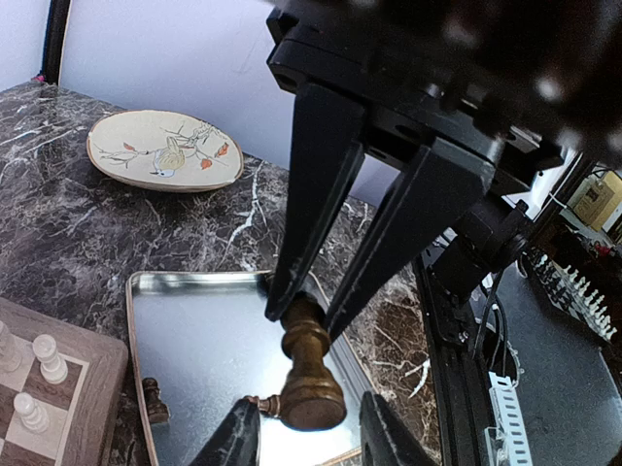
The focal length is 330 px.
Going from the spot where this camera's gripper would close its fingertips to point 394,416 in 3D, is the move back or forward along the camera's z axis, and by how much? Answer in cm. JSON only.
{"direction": "back", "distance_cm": 1.7}

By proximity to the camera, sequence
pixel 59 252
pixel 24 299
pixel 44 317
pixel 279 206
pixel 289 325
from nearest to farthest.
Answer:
pixel 289 325, pixel 44 317, pixel 24 299, pixel 59 252, pixel 279 206

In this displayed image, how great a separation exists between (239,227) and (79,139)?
247 millimetres

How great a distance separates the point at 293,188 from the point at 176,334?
177 mm

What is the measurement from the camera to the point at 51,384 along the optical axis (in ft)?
0.444

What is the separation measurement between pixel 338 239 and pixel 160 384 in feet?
0.880

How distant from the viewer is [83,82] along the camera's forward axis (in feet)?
1.659

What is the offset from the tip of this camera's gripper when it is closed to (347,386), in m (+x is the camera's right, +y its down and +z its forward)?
(0.032, 0.065, 0.148)

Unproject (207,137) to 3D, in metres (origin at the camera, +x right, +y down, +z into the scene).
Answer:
(-0.133, -0.136, 0.442)

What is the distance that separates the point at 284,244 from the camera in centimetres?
10.1

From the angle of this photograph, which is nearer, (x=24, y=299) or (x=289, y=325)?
(x=289, y=325)

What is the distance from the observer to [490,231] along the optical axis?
0.311 metres

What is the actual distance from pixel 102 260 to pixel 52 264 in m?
0.044

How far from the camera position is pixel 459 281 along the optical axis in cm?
36.6

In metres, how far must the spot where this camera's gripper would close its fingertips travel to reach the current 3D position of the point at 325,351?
0.019

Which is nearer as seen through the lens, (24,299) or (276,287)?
(276,287)

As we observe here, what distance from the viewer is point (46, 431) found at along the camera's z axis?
0.378 feet

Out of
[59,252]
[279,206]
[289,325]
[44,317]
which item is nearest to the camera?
[289,325]

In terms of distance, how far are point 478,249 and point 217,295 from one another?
273 mm

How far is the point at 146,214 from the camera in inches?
11.97

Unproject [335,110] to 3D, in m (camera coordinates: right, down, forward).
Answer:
(0.009, -0.033, 0.085)

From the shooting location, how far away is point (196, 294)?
257 millimetres

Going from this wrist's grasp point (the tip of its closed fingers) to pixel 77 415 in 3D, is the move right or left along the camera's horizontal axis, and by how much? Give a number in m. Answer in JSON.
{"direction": "left", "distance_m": 0.122}

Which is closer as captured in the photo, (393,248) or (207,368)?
(393,248)

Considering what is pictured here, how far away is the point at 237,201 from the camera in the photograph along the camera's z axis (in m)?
0.380

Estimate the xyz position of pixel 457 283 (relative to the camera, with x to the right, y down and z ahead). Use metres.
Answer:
(0.185, 0.060, 0.369)

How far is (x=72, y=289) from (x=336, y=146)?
0.755 feet
